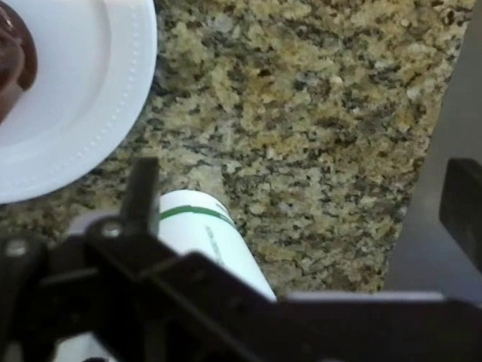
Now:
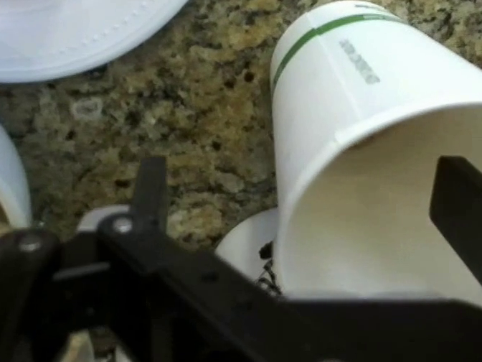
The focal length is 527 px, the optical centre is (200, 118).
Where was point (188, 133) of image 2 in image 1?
hidden
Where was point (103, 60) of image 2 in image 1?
[7, 201]
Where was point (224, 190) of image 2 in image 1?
hidden
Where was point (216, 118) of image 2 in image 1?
hidden
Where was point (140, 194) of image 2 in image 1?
on the gripper
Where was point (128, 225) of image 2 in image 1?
on the gripper
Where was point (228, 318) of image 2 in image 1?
on the gripper
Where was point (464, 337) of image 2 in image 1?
on the gripper
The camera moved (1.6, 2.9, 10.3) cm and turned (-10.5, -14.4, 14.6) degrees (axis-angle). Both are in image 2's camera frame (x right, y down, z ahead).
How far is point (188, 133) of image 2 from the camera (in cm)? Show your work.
In image 1: hidden, so can't triangulate
Depth ≈ 24.3 cm
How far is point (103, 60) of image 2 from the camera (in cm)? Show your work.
In image 1: (7, 201)
Lens distortion: small
With the camera's turn undone = (7, 201) rotated by (10.5, 14.4, -14.6) degrees = (161, 129)
Shift in y = 129 - 60 = 69 px
Pixels from centre = 129 - 118 = 11 px
Depth = (focal length * move down - pixels from centre * move ahead) / shift = (527 * 2.9 - 11 * 10.3) / 69 = (1528.3 - 113.3) / 69 = 1415 / 69 = 20.5 cm
